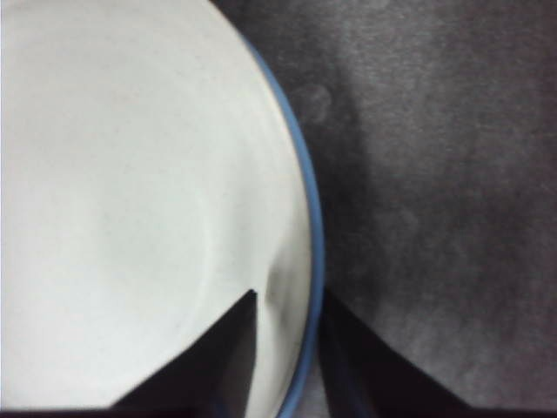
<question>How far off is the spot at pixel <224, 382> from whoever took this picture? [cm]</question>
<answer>8.0cm</answer>
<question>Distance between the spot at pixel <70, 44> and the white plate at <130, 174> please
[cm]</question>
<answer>5.8cm</answer>
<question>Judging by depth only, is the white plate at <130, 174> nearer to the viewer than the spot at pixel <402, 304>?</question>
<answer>no</answer>
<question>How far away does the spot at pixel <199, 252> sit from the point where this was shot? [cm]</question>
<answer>14.1cm</answer>
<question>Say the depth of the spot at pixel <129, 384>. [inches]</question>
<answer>6.0in</answer>
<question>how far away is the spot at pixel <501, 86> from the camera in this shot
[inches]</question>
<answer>4.8in</answer>
